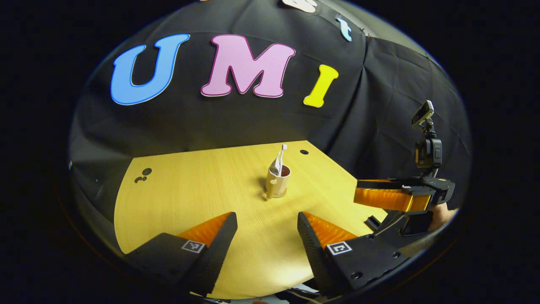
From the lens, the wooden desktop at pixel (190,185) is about 0.418 metres away.
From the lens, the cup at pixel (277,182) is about 0.419 metres away.
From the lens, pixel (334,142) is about 0.912 metres away.
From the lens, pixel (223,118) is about 0.523 metres away.
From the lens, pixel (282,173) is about 0.458 metres away.
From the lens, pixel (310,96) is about 0.610 metres away.
